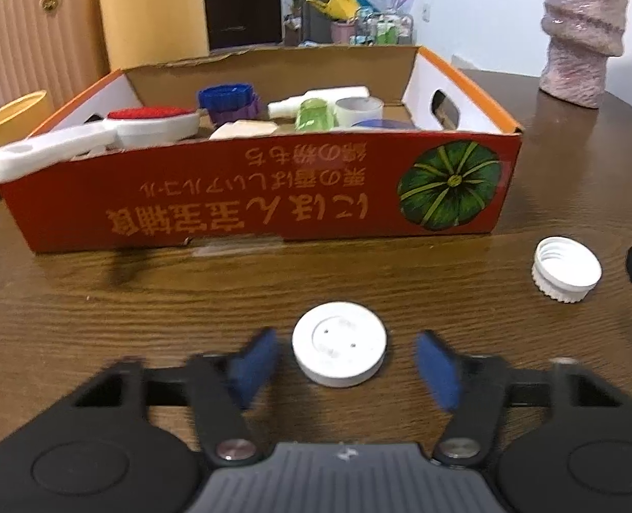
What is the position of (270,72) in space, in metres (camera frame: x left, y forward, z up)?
(0.050, 0.357, 0.186)

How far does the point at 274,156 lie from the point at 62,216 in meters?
0.14

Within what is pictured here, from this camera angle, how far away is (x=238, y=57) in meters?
0.34

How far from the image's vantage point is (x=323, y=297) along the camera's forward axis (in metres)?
0.19

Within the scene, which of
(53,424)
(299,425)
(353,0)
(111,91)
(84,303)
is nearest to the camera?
(53,424)

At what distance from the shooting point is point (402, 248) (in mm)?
216

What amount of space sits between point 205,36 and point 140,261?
366mm

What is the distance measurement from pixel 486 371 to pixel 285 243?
0.493 feet

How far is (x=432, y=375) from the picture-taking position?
0.12m

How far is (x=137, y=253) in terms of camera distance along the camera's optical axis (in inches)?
8.71

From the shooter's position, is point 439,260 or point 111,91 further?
point 111,91

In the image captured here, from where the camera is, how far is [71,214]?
0.655 feet

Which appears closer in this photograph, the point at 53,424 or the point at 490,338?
the point at 53,424

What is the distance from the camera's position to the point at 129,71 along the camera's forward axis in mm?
343

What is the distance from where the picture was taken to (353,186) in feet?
0.64

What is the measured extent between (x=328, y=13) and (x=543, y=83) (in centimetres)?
229.9

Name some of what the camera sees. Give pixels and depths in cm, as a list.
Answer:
- brown wooden worktop (555, 190): 26.1 cm
- flat white round lid (339, 350): 15.4 cm
- green bottle (313, 115): 29.6 cm
- orange cardboard box (268, 190): 19.5 cm
- white threaded cap (567, 270): 17.6 cm
- blue ridged cap (225, 98): 32.1 cm

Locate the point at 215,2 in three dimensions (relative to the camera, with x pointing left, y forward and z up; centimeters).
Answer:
(121.3, 355.4, 285.4)
